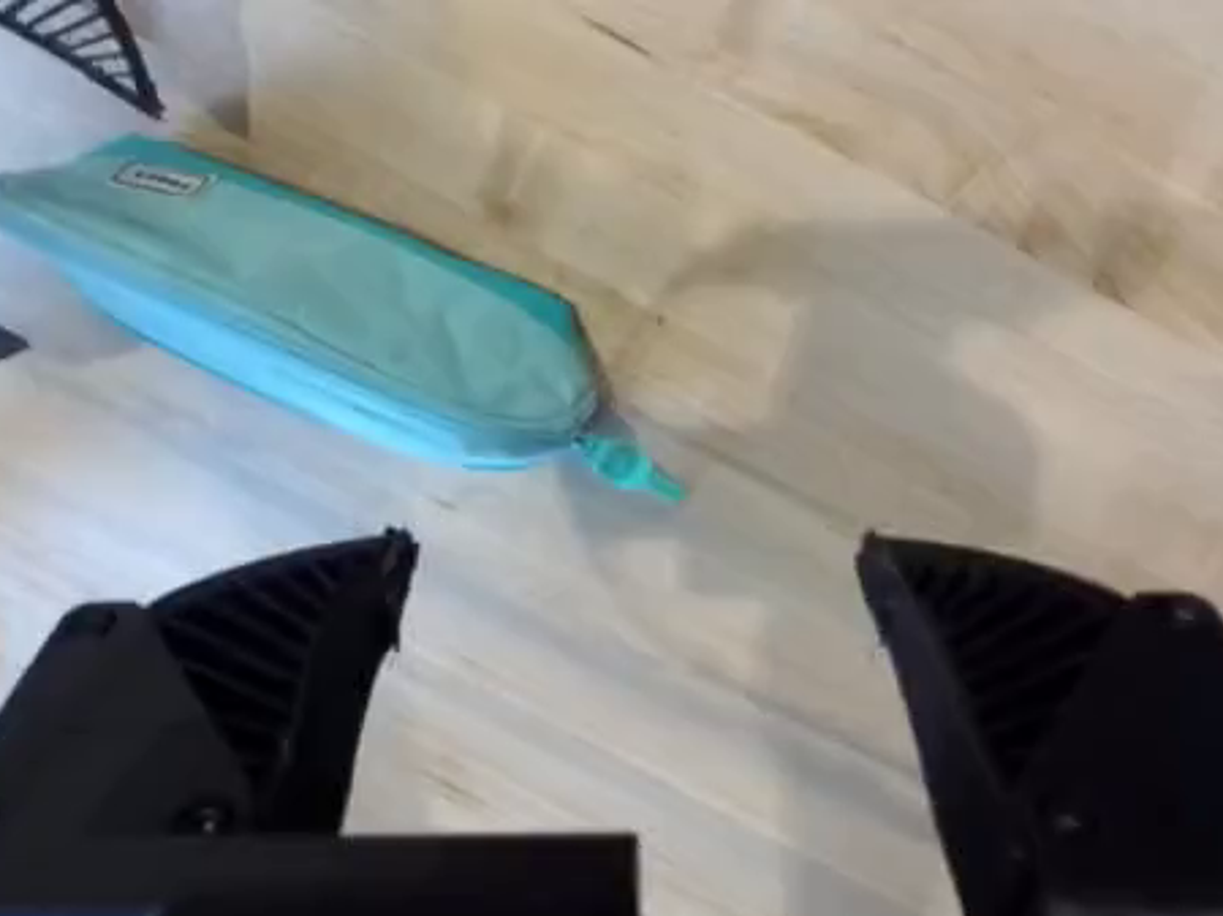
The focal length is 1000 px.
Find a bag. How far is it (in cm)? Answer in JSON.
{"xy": [313, 300], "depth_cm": 36.0}
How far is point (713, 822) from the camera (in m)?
0.47
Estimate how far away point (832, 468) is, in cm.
43.1
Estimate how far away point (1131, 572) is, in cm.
43.1
